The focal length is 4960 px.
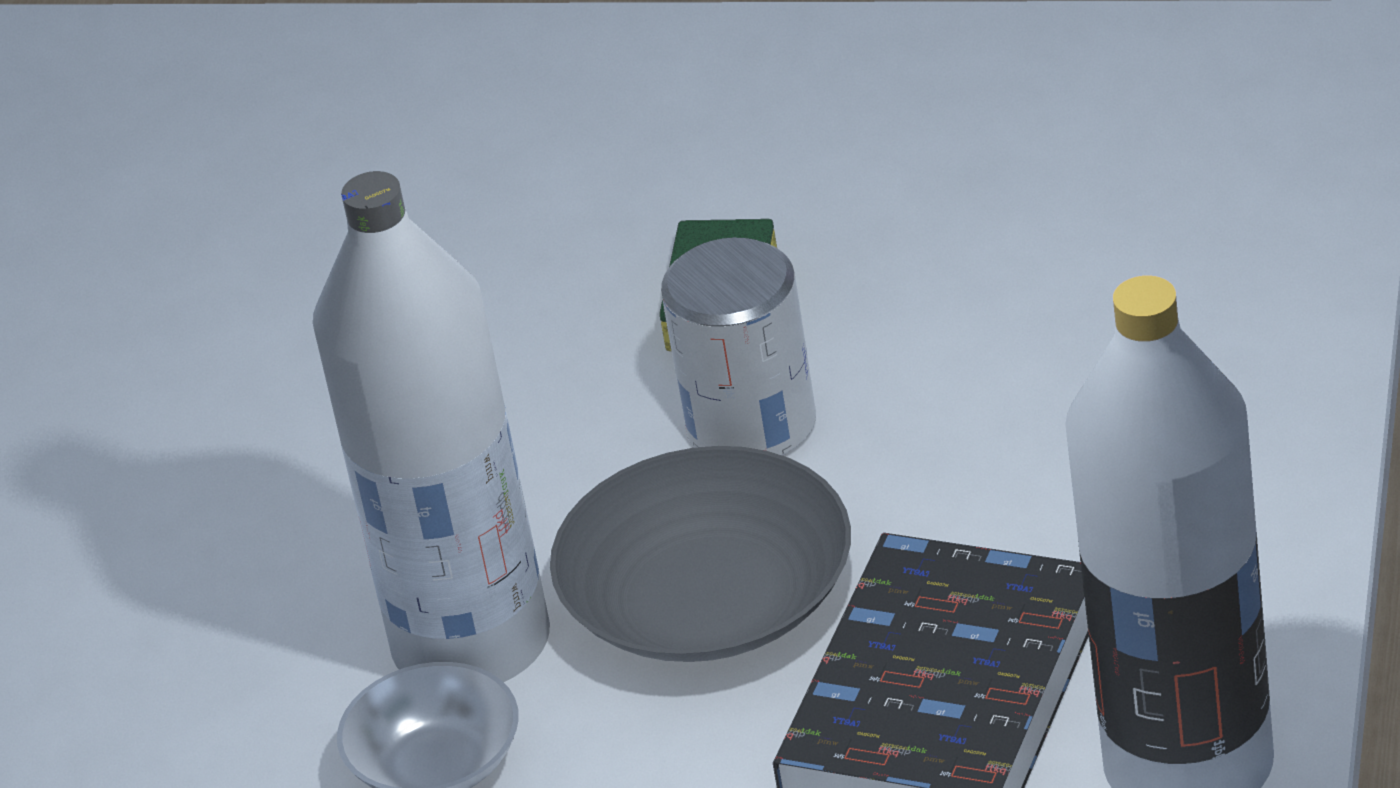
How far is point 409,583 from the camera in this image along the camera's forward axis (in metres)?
2.613

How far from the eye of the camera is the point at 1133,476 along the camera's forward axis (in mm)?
2371

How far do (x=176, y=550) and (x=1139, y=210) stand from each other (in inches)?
23.40

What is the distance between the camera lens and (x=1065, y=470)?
2.730 m

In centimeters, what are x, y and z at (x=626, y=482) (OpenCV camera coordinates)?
(-4.0, 4.9, 272.1)

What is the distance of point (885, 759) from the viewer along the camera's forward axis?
2.538 m

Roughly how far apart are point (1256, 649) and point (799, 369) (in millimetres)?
378

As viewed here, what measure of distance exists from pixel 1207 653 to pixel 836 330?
46.6 centimetres

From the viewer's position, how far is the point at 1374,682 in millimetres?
3552

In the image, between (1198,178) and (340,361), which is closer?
(340,361)

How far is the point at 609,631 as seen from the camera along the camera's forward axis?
265.6cm

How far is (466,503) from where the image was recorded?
257.8 centimetres

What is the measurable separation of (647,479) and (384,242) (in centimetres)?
29.2

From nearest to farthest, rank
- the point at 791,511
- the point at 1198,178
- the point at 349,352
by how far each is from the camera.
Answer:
the point at 349,352
the point at 791,511
the point at 1198,178

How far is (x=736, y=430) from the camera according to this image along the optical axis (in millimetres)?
2747

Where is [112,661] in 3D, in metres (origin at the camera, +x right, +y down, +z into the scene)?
(-0.322, 0.146, 2.715)

